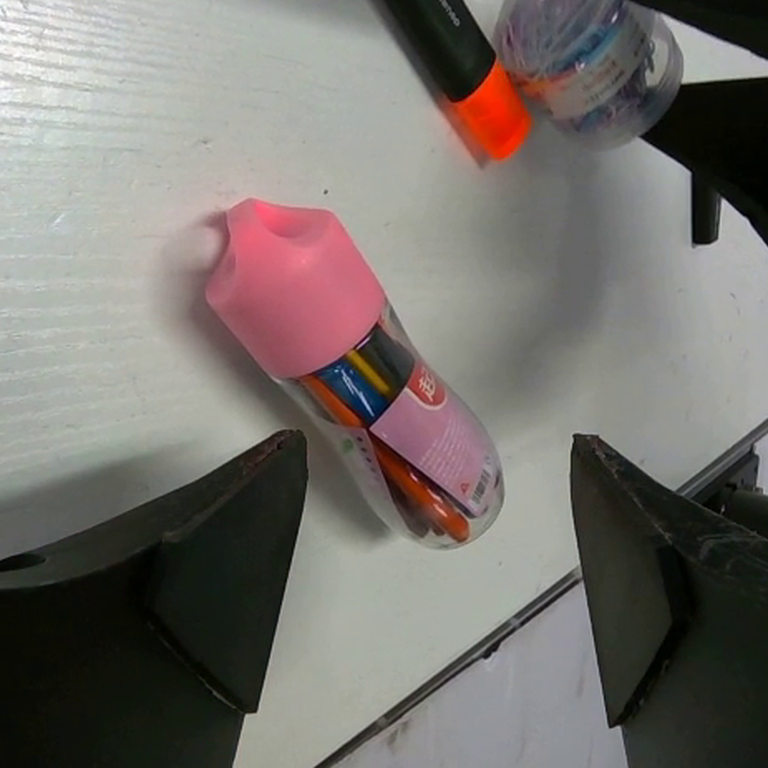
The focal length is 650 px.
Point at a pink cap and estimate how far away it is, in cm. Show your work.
Pixel: (292, 287)
Opposite edges: (236, 207), (339, 356)
Size in pixels = √((339 - 236)² + (356 - 207)²) = 181 px
Actual size ≈ 4.7 cm
Distance = focal length × actual size / size in pixels = 650 × 4.7 / 181 = 16.9 cm
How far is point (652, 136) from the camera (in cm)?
27.8
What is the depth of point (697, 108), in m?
0.28
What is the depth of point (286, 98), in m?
0.20
